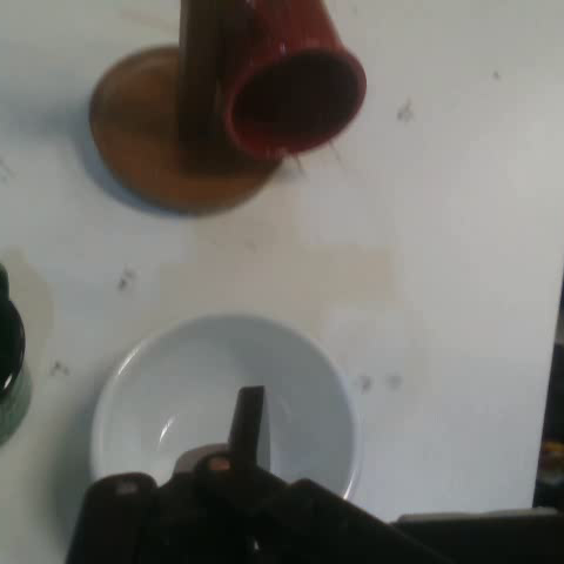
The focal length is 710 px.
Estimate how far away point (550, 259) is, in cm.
56.2
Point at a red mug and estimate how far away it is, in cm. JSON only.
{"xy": [293, 82], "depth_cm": 52.6}
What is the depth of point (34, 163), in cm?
51.2
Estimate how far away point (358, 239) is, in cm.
53.7
